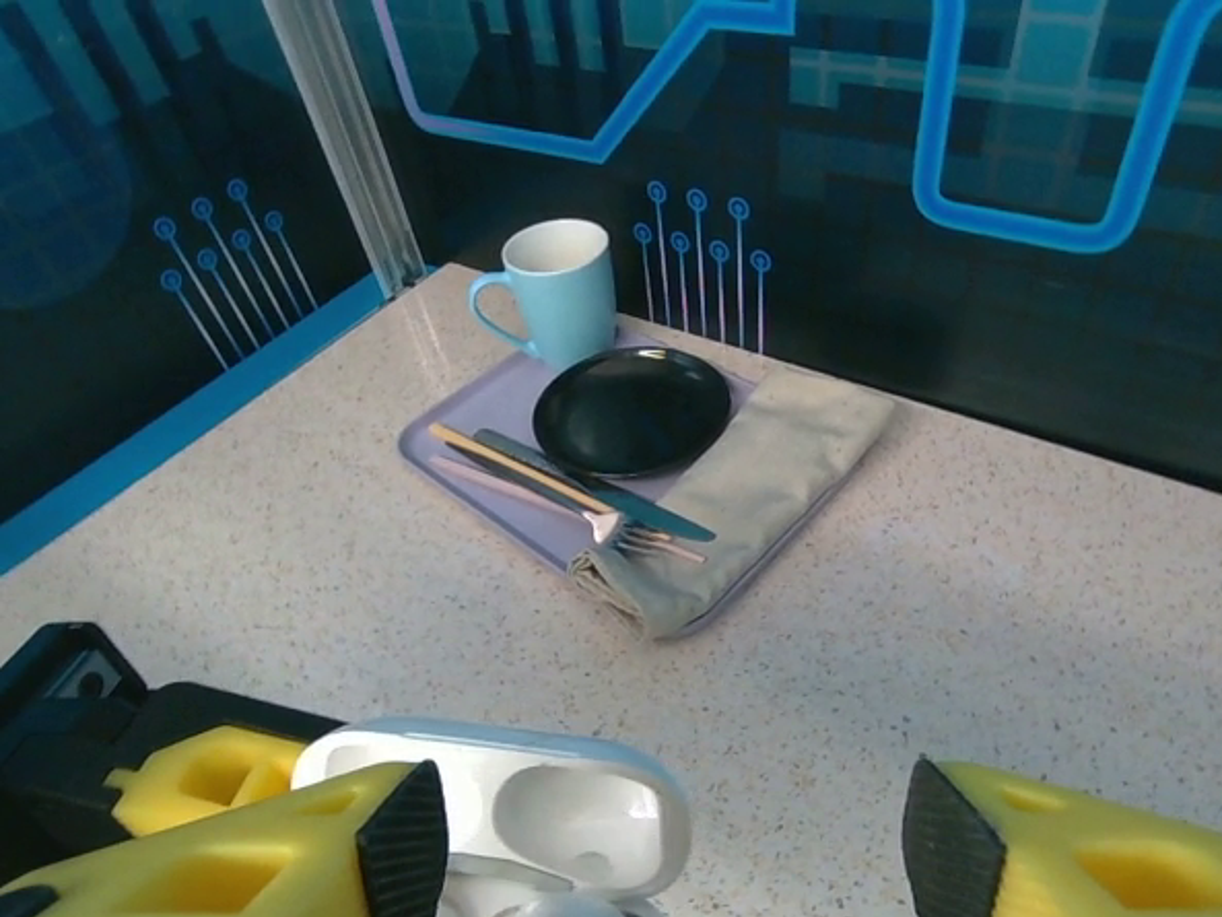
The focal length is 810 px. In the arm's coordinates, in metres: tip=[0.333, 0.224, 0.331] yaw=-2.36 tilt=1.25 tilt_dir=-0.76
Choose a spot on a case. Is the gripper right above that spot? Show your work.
Case: pixel (538, 808)
Where the gripper would land: (692, 894)
Error right in the image ~ -0.021 m
Error up in the image ~ 0.009 m
Image right, in the arm's axes = (cos(yaw), sin(yaw)) = (cos(-2.36), sin(-2.36)) = (-0.710, -0.704)
Image up, in the arm's axes = (-sin(yaw), cos(yaw)) = (0.704, -0.710)
Move = error right * image right + error up * image up = -0.021 * (-0.710, -0.704) + 0.009 * (0.704, -0.710) = (0.021, 0.008) m
Target = tip + move = (0.333, 0.224) + (0.021, 0.008) = (0.354, 0.232) m
Length of the move = sqrt(0.021**2 + 0.008**2) = 0.022 m
Lined up (within 0.02 m)? 0.022 >= 0.02, so no
